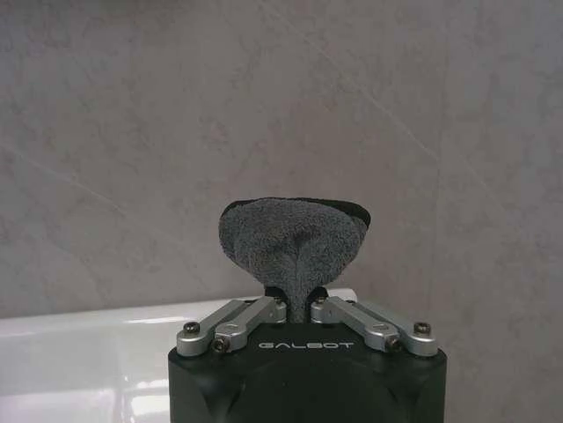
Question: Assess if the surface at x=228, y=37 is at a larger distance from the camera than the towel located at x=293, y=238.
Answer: yes

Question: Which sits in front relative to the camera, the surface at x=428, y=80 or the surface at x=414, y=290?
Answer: the surface at x=428, y=80

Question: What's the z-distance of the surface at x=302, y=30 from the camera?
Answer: approximately 0.256 meters

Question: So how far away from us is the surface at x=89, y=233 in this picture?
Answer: approximately 0.301 meters

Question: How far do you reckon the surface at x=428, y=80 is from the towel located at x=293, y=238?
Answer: approximately 0.188 meters

